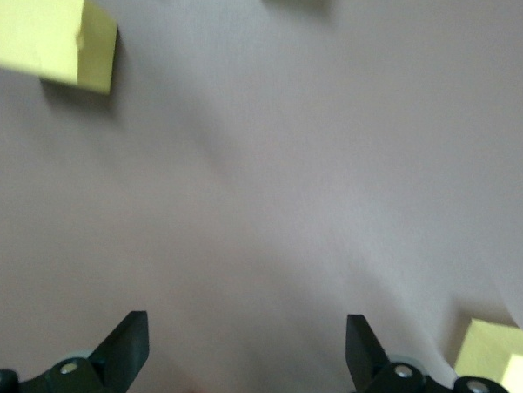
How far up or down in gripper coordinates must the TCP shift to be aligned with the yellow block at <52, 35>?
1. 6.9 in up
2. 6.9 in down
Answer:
1
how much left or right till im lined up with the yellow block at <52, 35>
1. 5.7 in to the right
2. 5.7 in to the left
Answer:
2
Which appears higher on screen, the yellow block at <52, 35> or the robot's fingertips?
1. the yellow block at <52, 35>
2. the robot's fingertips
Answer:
1
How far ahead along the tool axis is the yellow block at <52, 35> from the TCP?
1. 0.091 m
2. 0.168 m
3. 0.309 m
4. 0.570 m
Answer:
1
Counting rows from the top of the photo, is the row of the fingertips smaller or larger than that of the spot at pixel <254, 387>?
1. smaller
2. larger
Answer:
1
